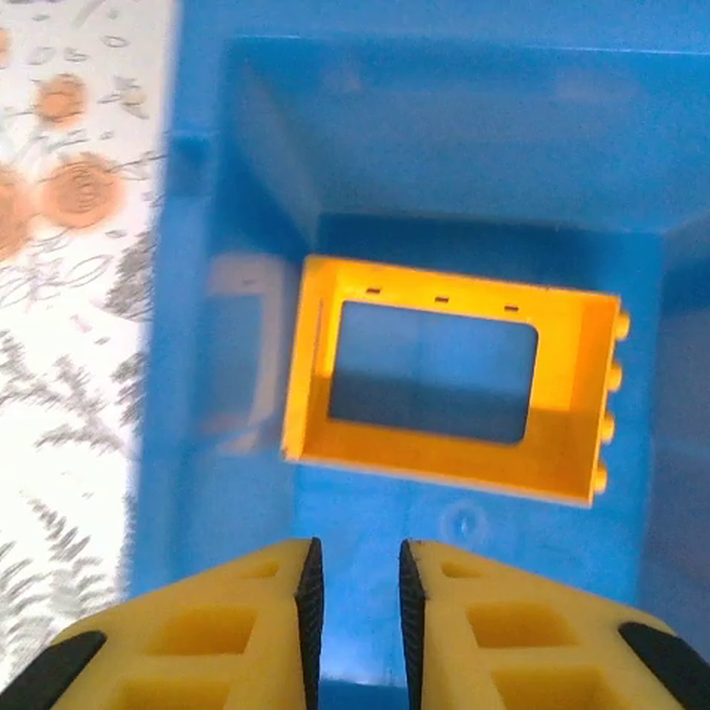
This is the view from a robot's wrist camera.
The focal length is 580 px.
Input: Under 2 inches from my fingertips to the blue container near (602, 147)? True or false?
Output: False
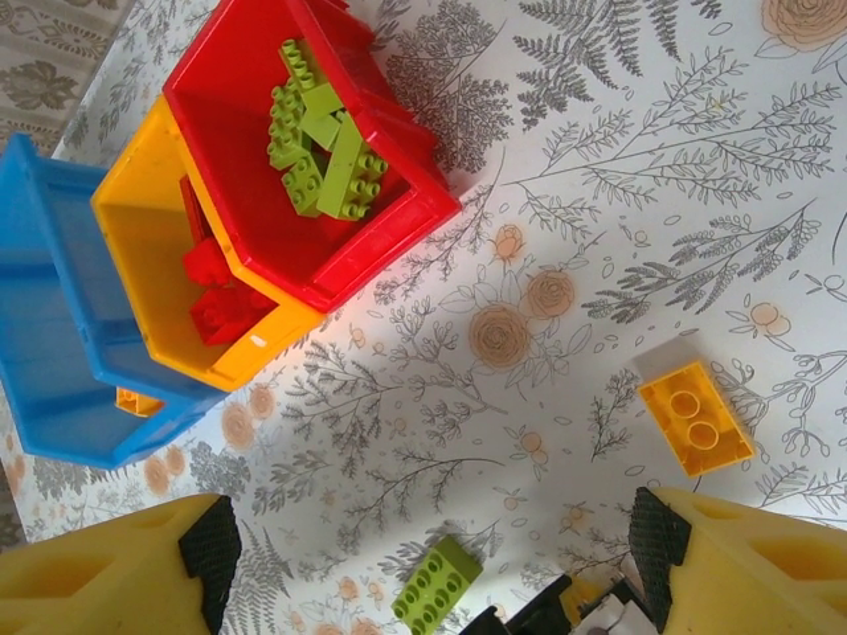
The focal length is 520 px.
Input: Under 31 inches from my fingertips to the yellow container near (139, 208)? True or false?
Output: True
